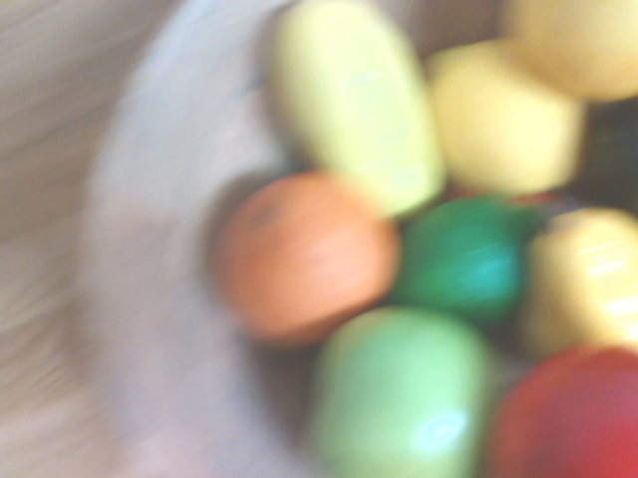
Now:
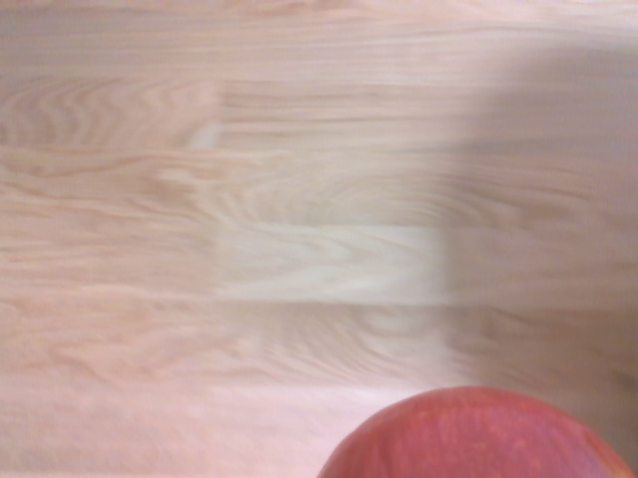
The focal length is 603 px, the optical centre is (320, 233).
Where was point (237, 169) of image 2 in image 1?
out of view
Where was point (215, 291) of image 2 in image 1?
out of view
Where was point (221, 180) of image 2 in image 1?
out of view
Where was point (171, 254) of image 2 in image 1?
out of view
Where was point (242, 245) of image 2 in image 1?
out of view
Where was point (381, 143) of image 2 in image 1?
out of view
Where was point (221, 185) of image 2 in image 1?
out of view
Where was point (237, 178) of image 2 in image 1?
out of view
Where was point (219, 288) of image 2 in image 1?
out of view
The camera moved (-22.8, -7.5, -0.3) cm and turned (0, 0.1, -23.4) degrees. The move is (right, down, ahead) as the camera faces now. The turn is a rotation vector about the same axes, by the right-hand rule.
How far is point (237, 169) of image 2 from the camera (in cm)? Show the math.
Match in image 1: out of view, so can't triangulate
Depth ≈ 37.2 cm
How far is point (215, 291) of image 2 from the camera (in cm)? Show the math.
Match in image 1: out of view, so can't triangulate
Depth ≈ 35.6 cm
